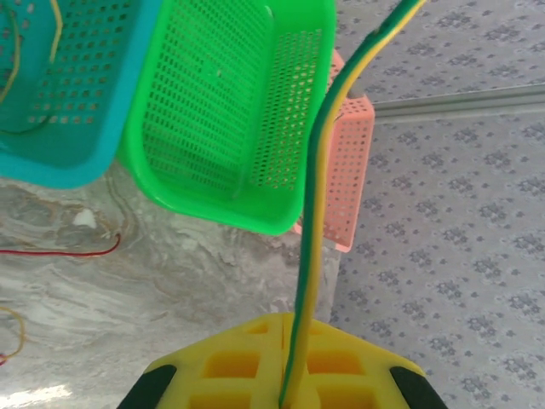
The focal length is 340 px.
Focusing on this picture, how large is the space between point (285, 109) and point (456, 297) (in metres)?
0.535

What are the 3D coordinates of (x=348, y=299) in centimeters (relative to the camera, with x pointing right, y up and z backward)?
(17.7, -23.2, -82.0)

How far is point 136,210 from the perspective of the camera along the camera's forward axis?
36.4 cm

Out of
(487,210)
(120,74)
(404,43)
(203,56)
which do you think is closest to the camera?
(120,74)

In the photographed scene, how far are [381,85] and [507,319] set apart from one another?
0.556 meters

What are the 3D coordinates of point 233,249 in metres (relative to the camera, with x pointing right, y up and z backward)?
(-0.063, -0.065, -0.493)

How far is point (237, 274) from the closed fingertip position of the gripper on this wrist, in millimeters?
419

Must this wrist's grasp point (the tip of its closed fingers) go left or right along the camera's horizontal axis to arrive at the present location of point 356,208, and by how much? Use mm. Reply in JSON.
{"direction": "right", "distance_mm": 150}

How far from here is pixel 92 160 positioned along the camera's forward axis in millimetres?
223

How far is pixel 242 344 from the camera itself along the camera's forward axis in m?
0.072

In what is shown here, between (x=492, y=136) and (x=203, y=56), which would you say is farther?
(x=492, y=136)

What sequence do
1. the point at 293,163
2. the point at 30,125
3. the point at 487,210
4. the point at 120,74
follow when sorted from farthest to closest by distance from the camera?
1. the point at 487,210
2. the point at 293,163
3. the point at 30,125
4. the point at 120,74

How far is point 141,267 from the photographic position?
0.374 meters

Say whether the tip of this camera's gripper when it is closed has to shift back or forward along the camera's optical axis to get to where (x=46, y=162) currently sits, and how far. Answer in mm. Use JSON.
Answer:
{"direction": "forward", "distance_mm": 115}

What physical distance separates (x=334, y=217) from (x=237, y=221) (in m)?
0.342

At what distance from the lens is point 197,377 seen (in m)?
0.060

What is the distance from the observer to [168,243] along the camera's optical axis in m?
0.400

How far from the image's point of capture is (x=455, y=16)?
21.36 inches

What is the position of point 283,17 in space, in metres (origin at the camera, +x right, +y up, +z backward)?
(0.011, 0.285, -0.505)

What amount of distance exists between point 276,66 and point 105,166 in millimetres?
352

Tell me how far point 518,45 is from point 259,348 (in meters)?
0.730

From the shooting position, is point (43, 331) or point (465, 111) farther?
point (465, 111)

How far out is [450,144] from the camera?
77.3 cm

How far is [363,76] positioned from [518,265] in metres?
0.507

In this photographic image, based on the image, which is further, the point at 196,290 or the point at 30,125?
the point at 196,290

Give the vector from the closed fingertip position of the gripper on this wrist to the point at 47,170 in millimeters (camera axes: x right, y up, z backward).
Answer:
(-141, 56, -108)

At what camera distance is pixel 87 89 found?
24.5cm
